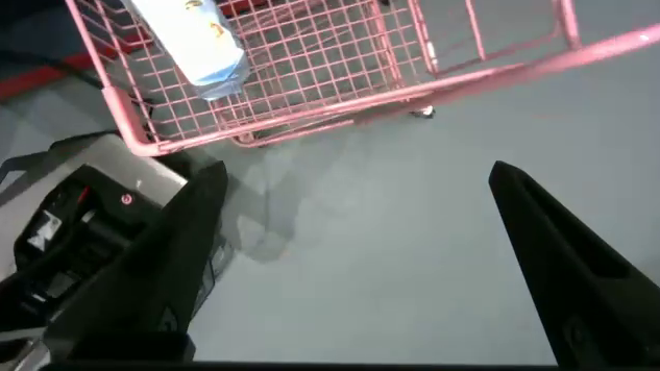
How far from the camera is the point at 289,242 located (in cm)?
112.4

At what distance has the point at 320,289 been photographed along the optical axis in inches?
46.18

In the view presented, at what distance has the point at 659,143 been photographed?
4.058ft

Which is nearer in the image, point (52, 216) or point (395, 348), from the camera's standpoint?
point (52, 216)

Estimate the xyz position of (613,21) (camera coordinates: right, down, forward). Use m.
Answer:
(0.951, -0.552, 1.133)

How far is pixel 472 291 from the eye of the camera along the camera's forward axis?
123.9 cm

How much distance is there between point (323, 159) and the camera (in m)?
1.092

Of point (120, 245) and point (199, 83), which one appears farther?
point (120, 245)

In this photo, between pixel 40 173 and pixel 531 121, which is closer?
pixel 40 173

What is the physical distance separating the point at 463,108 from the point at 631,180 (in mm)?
730

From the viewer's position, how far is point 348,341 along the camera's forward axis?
1.228m

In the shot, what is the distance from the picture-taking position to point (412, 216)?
1159 millimetres

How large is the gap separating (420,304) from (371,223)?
0.366m

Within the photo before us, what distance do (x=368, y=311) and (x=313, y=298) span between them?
206 mm

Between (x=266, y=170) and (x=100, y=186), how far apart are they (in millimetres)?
441

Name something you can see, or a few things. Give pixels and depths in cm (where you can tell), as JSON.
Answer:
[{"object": "cart", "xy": [342, 102]}, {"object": "pack", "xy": [191, 40], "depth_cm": 36.3}]

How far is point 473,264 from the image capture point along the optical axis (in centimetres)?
121.9

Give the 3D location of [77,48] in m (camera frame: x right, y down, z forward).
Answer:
(-0.686, -0.373, 0.914)
